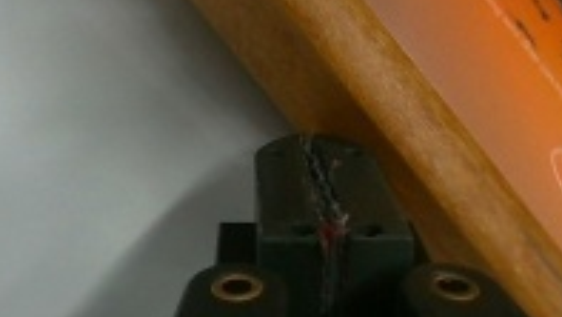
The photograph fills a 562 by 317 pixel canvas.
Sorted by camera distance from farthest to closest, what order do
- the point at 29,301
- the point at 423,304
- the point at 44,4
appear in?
the point at 44,4 → the point at 29,301 → the point at 423,304

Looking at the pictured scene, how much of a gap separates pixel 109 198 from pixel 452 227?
0.065m

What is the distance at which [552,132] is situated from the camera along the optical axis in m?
0.149

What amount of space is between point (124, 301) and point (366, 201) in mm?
52

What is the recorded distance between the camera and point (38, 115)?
12.4cm

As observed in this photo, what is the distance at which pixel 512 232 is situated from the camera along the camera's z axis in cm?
11.5

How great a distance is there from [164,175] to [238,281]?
0.056 meters

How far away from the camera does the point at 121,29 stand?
0.456 ft

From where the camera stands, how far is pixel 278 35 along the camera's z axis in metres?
0.115

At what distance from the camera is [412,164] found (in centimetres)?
11.0

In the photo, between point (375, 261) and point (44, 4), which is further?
point (44, 4)

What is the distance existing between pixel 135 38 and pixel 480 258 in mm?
86

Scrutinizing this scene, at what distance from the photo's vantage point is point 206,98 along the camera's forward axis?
13.6cm

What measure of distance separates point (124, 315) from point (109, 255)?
0.012 m

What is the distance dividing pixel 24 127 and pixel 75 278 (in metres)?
0.033

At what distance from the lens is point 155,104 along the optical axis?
132 mm

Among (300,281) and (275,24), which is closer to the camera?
(300,281)

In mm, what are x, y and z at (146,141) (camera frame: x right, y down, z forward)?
(-28, -3, 127)

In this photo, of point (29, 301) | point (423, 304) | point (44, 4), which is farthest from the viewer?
point (44, 4)

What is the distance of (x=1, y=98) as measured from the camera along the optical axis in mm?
123

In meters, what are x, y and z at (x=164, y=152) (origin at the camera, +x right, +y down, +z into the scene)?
(-0.024, -0.001, 0.127)

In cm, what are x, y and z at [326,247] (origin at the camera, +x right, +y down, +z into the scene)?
(0.6, 1.1, 7.7)

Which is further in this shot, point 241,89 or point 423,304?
point 241,89
